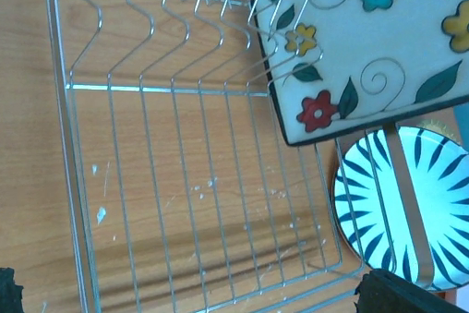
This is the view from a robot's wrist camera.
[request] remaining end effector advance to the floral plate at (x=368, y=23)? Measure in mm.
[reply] Estimated 289 mm.
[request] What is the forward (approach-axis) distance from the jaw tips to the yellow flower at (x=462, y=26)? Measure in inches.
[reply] About 9.5 in.
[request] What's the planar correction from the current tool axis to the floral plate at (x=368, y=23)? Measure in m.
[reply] The alignment correction needed for the floral plate at (x=368, y=23) in the gripper's own frame is 0.168 m right and 0.048 m up.
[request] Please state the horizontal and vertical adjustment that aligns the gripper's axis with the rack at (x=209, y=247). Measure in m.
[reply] Aligning the claw with the rack at (x=209, y=247) in the tool frame takes 0.020 m right and 0.147 m down.
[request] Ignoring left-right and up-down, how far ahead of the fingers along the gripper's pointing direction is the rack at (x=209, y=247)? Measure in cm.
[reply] That'd be 20.5 cm.
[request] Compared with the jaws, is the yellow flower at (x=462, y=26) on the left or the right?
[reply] Right, no doubt.
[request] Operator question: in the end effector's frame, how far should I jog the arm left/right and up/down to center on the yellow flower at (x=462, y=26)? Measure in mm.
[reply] The gripper should go 222 mm right and 49 mm up.
